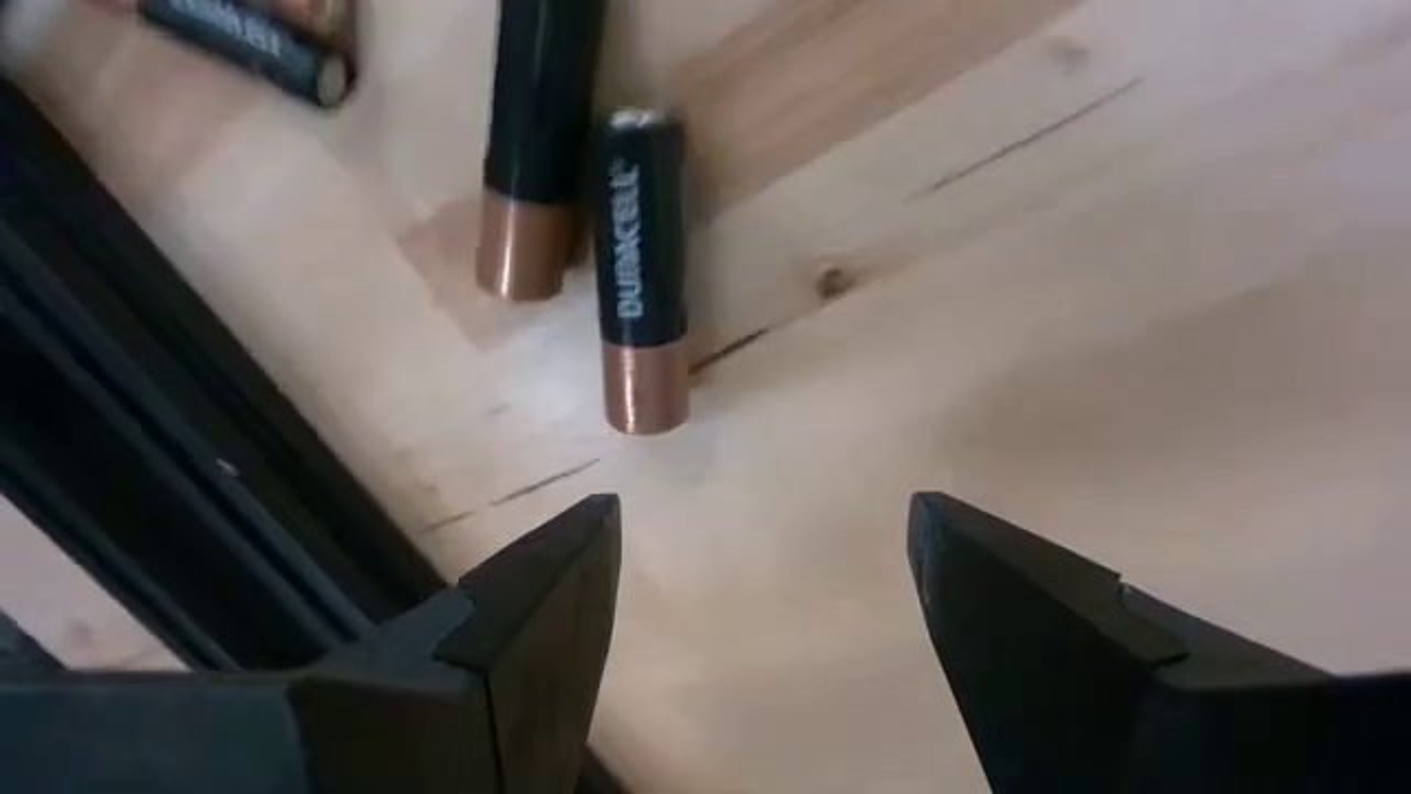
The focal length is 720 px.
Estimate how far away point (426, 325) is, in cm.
13.9
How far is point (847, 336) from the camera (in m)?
0.116
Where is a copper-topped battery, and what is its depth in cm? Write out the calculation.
Pixel: (545, 47)
Endpoints: (488, 143), (585, 153)
Span in pixels = sqrt((585 - 488)**2 + (153 - 143)**2) = 98 px
Actual span ~ 1.4 cm
Depth = focal length * actual span / span in pixels = 720 * 1.4 / 98 = 10.3 cm
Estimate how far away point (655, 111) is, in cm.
10.7
